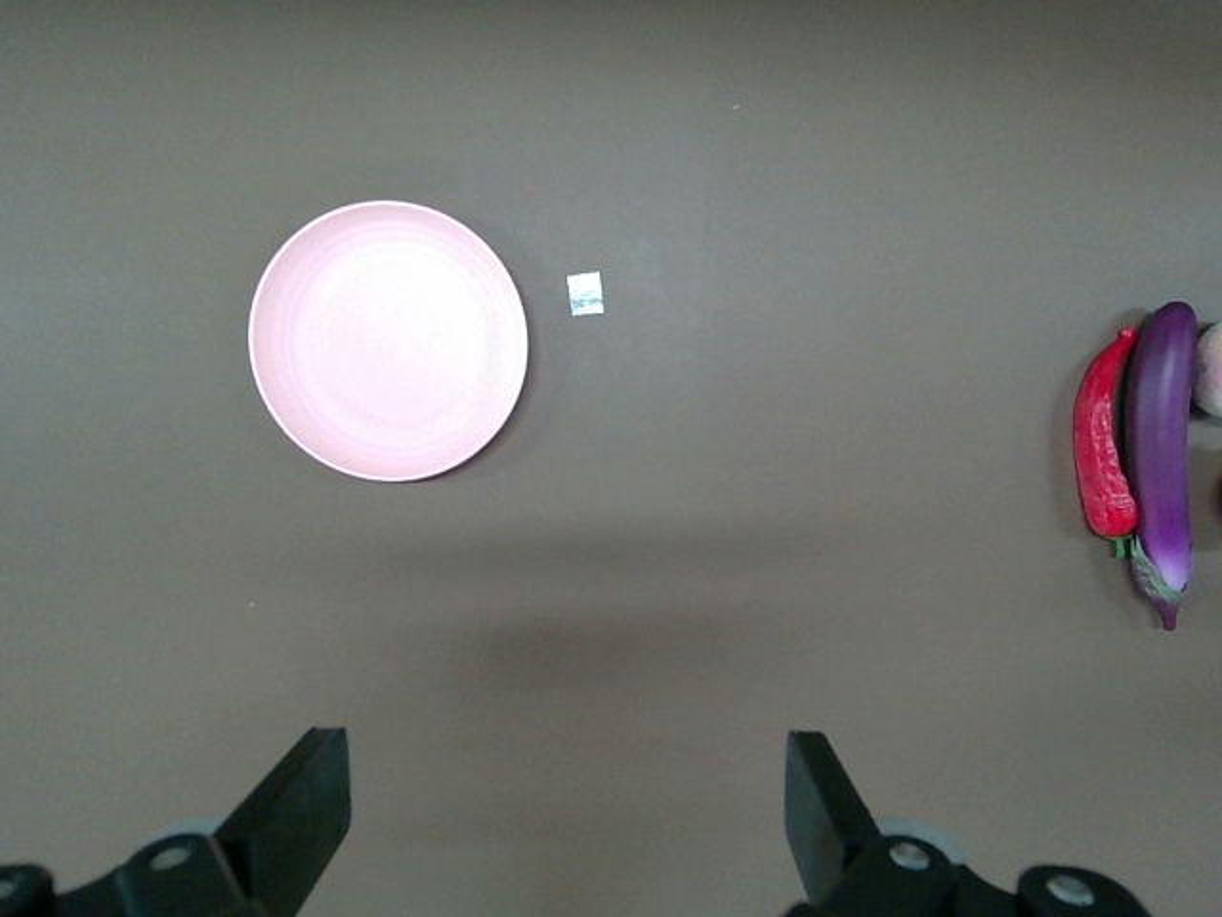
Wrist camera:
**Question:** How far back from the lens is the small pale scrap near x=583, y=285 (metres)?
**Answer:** 0.55

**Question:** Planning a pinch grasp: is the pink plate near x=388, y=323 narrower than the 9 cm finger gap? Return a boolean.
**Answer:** false

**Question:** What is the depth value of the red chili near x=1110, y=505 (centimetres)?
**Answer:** 55

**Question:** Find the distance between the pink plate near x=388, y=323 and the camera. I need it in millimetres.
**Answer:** 542

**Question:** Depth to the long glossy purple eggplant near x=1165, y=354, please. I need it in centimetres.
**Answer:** 53

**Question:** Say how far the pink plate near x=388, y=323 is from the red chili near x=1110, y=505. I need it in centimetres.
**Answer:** 56

